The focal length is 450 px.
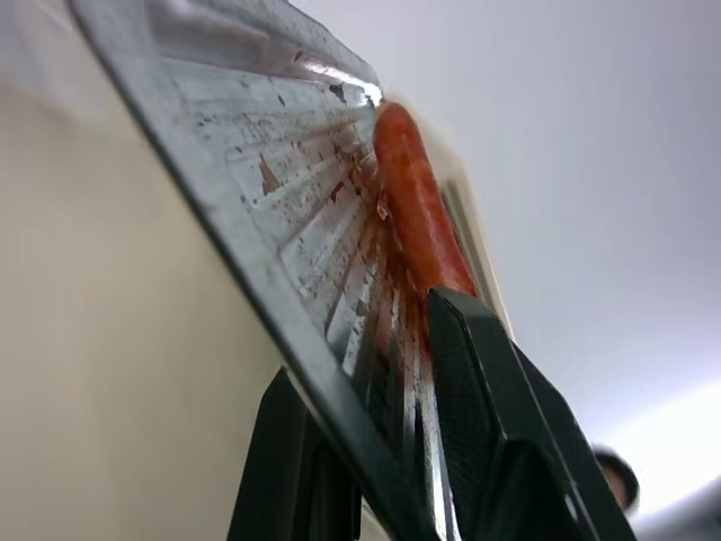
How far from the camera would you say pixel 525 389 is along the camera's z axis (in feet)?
0.212

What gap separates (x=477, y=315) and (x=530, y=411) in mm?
21

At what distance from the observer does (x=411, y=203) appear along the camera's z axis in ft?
0.436

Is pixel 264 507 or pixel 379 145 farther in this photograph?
pixel 379 145

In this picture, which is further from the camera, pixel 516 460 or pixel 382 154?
pixel 382 154

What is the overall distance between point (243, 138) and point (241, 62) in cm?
1.9

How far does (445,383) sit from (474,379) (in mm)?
11

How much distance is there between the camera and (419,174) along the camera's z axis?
0.139 metres

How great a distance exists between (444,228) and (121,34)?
0.304ft

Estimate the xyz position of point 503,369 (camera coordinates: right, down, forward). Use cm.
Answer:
(2.2, 1.5, 6.7)

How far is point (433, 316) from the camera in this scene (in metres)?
0.088

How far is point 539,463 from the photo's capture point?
57 mm

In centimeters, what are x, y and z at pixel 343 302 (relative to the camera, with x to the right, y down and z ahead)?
(-0.3, 0.5, 7.8)

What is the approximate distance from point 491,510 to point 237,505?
35mm

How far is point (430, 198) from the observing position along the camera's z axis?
0.444 ft

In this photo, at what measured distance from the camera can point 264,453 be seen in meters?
0.064

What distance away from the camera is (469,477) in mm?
66

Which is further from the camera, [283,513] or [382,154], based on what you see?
[382,154]

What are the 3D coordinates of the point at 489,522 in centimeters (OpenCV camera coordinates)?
(1.9, 3.6, 6.3)

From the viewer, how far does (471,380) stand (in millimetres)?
67
